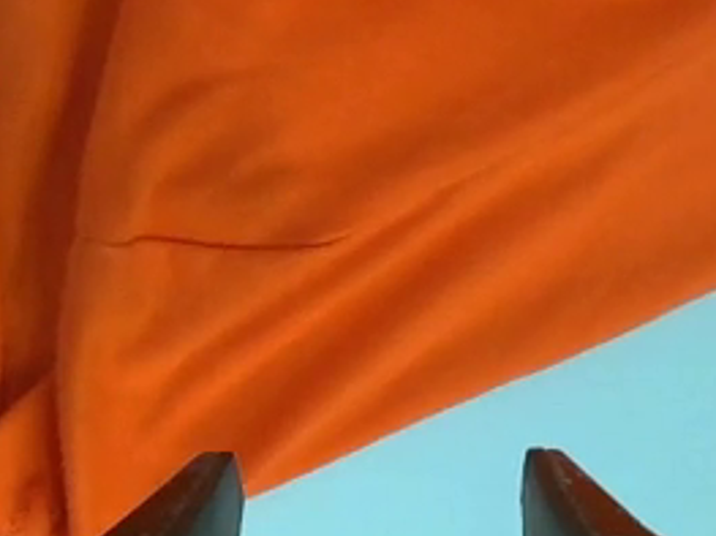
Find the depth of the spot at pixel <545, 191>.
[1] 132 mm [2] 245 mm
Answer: 2
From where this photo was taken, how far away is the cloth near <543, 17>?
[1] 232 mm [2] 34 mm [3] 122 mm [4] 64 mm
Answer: 1
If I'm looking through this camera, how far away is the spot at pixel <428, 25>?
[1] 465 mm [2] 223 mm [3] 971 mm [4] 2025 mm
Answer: 2
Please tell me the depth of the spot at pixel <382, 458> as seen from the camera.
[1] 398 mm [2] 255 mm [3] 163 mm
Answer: 2
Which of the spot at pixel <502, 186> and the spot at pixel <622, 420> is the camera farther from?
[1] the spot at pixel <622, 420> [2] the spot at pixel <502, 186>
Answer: 1
